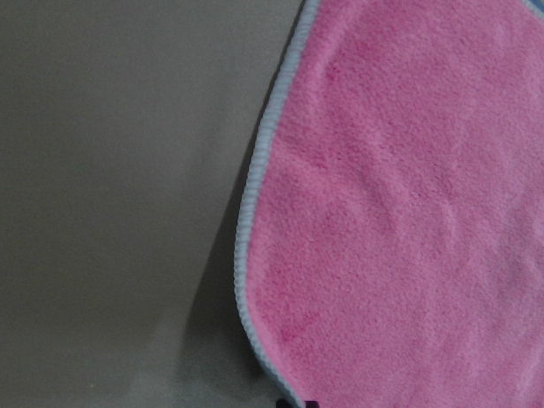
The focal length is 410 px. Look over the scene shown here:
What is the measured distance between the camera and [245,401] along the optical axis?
17.0 centimetres

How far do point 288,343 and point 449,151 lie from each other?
0.402 ft

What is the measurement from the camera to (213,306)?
0.524 ft

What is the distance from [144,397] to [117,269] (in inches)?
2.00

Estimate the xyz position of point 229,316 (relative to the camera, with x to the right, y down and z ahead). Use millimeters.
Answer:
(-17, 45, 163)

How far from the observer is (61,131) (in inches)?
5.17

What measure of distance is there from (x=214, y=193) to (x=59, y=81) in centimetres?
6.4

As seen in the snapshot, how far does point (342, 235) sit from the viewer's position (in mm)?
179

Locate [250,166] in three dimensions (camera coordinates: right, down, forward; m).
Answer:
(-0.009, -0.015, 0.161)

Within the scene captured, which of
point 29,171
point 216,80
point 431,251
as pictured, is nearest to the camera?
point 29,171

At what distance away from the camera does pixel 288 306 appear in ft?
0.560

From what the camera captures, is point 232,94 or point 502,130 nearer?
point 232,94

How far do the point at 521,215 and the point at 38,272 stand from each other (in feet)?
0.803

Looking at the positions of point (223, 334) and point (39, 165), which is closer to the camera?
point (39, 165)

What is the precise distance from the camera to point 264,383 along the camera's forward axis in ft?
0.570

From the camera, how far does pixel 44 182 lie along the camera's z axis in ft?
0.428

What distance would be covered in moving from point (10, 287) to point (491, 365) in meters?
0.245

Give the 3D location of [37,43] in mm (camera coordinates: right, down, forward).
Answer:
(-73, -50, 126)

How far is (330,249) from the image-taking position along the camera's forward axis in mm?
178

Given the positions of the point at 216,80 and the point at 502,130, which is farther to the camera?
the point at 502,130

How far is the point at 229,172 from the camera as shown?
15.8cm

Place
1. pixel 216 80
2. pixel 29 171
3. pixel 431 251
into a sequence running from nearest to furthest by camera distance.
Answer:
1. pixel 29 171
2. pixel 216 80
3. pixel 431 251

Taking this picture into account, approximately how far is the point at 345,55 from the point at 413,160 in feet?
0.194
